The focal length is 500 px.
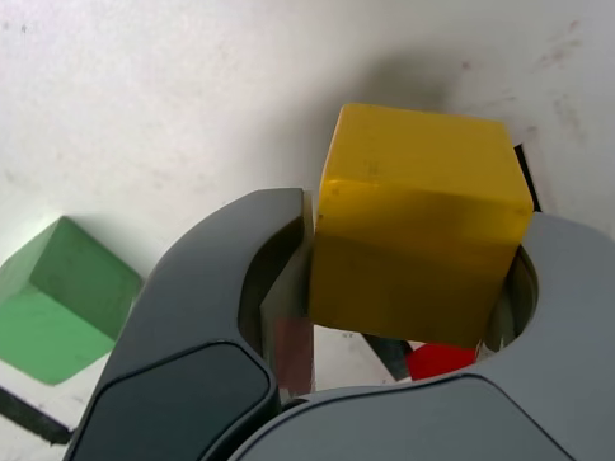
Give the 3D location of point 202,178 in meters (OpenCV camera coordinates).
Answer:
(-0.040, -0.020, 0.191)

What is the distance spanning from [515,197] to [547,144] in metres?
0.128

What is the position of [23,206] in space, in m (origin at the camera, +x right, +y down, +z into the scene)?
(-0.110, -0.009, 0.189)

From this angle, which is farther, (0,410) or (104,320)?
(0,410)

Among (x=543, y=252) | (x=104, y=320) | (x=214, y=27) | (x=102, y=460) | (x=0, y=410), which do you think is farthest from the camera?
(x=0, y=410)

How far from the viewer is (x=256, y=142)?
185 millimetres

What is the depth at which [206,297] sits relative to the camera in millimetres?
83

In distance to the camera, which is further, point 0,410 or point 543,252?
point 0,410

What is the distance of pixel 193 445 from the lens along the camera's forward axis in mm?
61

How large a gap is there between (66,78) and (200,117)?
0.045 metres

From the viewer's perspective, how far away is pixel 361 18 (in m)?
0.164

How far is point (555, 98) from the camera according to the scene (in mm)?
187

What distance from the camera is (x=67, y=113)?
170mm

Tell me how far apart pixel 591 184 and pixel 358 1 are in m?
0.127

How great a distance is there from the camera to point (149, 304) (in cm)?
8.4

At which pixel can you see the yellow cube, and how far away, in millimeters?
(421, 225), 92 millimeters

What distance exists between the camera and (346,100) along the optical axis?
0.179 m

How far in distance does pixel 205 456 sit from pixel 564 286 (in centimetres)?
6.0
